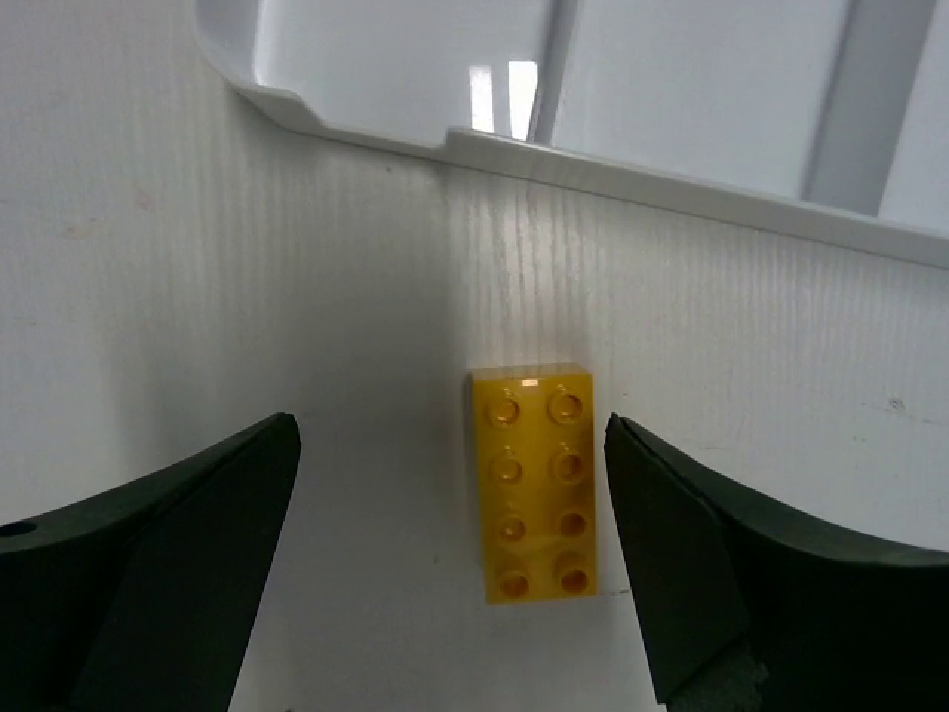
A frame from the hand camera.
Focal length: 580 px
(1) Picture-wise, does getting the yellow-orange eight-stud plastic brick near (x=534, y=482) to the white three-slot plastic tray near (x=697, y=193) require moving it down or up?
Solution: up
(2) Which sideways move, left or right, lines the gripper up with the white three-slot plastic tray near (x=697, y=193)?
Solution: right
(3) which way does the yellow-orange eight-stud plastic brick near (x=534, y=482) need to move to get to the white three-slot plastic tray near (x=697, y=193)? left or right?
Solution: right
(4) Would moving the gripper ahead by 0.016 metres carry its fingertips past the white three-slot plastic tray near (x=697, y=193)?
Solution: no
